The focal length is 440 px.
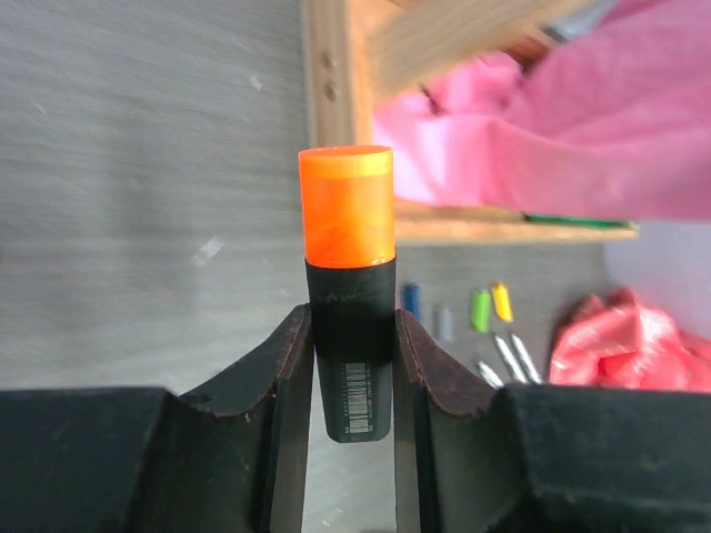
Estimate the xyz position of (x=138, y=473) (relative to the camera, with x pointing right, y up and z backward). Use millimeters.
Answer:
(-15, -15, -31)

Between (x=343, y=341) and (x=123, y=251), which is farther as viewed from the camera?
(x=123, y=251)

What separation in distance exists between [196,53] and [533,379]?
481mm

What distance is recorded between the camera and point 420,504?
0.237ft

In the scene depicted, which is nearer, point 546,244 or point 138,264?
point 138,264

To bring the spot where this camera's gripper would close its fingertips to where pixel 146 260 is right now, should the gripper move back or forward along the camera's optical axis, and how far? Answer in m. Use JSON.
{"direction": "forward", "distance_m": 0.098}

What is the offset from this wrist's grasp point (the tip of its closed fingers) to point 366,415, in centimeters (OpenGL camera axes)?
(0.6, -3.5, -0.4)

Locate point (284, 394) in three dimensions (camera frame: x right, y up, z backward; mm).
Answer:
(-13, -22, -77)

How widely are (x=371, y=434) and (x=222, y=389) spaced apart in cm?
9.4

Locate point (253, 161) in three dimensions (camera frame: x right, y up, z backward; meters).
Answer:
(-0.070, 0.073, -0.297)

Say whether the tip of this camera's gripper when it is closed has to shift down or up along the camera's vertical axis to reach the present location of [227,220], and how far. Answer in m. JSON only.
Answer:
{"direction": "up", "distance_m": 0.048}

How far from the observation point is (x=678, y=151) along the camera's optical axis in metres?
0.29

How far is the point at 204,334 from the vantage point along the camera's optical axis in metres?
0.27

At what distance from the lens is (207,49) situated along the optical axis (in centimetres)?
28.1

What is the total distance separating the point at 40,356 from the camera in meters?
0.21

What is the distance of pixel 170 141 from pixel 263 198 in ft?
0.23

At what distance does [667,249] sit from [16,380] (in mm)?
820

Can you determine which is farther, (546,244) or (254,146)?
(546,244)

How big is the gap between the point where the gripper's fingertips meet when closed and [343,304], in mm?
20

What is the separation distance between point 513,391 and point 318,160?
0.09m

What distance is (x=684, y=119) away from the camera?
337 mm

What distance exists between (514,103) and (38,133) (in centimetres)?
45.2

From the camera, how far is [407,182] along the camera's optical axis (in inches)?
14.94

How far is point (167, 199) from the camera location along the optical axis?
0.26 m

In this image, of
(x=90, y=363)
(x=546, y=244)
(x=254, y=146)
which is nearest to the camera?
(x=90, y=363)

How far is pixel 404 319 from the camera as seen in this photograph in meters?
0.13

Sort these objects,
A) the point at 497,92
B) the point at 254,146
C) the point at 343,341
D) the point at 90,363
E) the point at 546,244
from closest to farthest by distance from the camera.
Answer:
the point at 343,341
the point at 90,363
the point at 254,146
the point at 497,92
the point at 546,244
